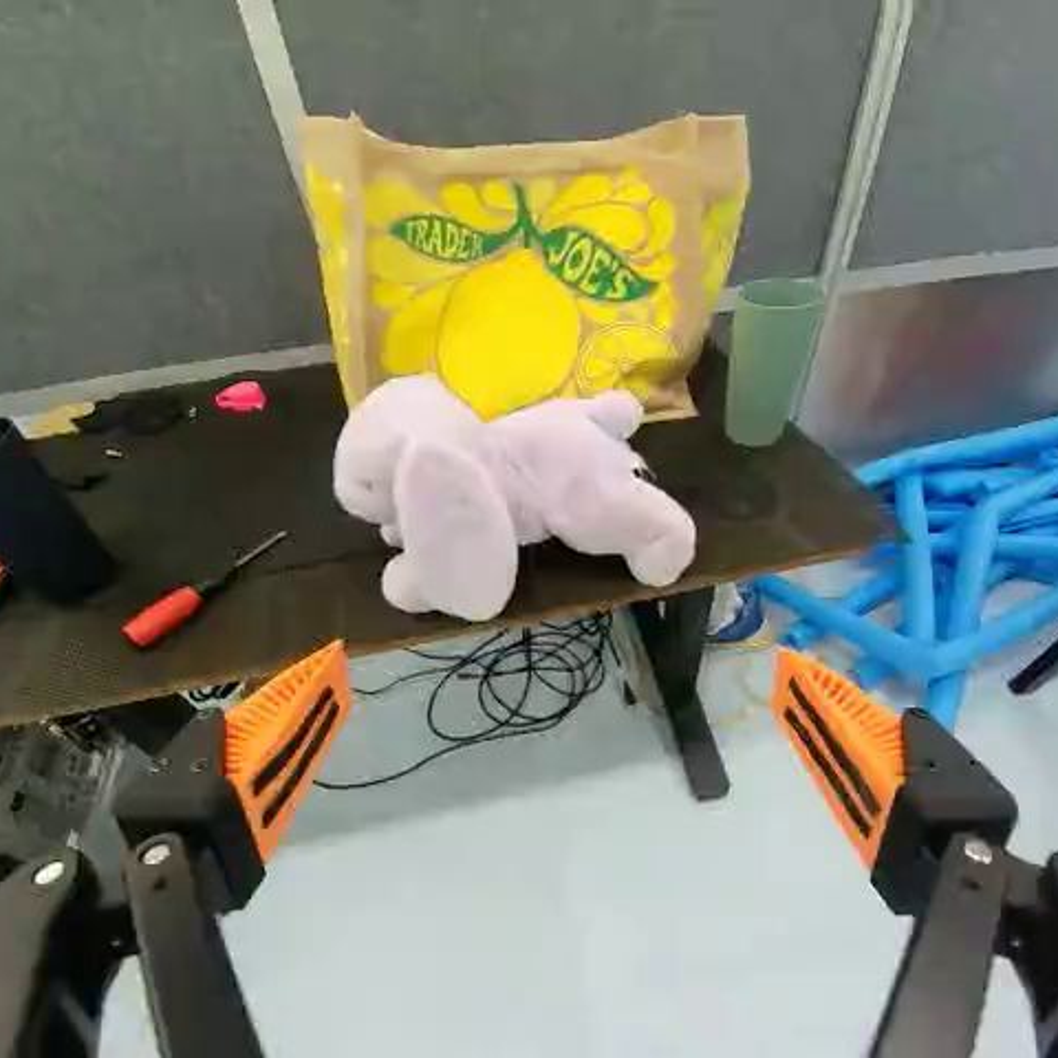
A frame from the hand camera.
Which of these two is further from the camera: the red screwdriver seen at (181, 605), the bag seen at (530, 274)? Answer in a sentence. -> The more distant is the bag.
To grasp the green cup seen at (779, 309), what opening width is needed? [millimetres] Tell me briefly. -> Approximately 83 mm.
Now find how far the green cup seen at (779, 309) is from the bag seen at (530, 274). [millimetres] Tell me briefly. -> About 286 mm, straight-line.
